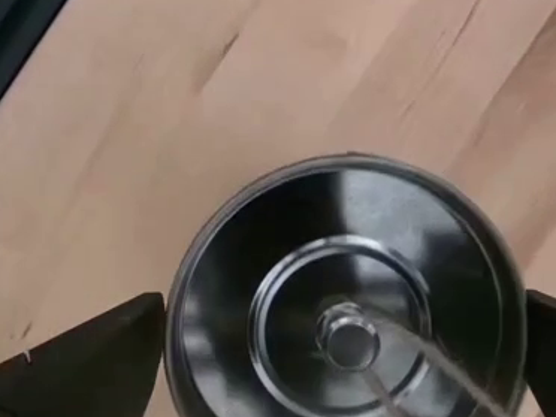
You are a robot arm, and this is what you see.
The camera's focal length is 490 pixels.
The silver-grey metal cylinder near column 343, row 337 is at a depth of 9.5 cm.
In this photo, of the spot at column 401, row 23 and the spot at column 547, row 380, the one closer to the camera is the spot at column 547, row 380.
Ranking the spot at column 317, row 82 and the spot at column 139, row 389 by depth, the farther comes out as the spot at column 317, row 82.
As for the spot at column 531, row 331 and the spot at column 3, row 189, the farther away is the spot at column 3, row 189.
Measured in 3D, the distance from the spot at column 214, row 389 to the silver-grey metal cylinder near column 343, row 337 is 2.9 cm.
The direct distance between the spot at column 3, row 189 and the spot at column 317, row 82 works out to 12.1 cm.
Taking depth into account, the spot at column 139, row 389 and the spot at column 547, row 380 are 8.0 cm apart.
